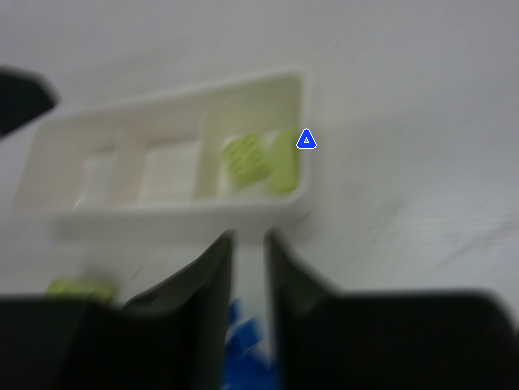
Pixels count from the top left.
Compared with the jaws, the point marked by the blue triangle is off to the right.
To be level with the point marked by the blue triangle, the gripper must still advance 6.9 cm.
